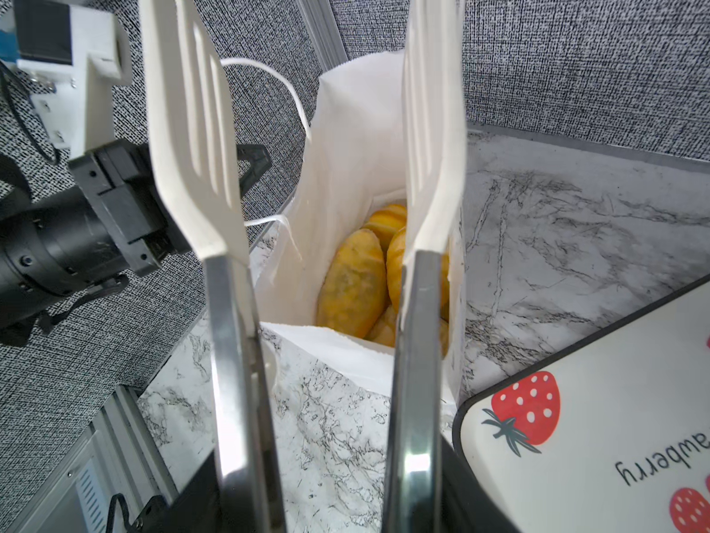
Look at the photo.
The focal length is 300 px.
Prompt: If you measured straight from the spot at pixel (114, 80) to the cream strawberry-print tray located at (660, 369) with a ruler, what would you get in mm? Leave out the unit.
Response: 501

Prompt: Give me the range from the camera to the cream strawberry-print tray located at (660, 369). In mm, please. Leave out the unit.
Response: 316

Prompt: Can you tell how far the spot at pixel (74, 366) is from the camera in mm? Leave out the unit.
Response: 472

